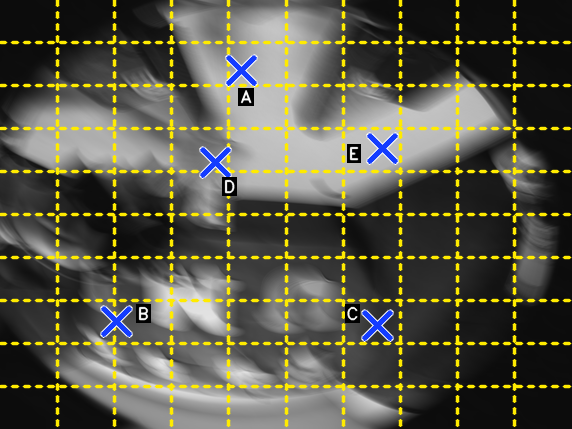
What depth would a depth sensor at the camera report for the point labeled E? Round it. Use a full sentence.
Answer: From where the picture was taken, the point labeled E is about 32 cm away.
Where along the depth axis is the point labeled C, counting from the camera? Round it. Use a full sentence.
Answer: Seen from the camera, the point labeled C lies at a depth of 66 cm.
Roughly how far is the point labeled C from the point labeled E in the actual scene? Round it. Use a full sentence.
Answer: The actual distance between the point labeled C and the point labeled E is close to 83 cm.
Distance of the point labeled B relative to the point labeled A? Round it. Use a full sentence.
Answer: The segment joining the point labeled A and the point labeled B has a length of 109 cm.
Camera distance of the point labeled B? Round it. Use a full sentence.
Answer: Along the camera's viewing axis, the point labeled B is 47 cm out.
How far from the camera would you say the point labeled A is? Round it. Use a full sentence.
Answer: The camera sees the point labeled A at a depth of 15 cm.
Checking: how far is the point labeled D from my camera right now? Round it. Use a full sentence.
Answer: From the lens, the point labeled D is about 31 cm away.
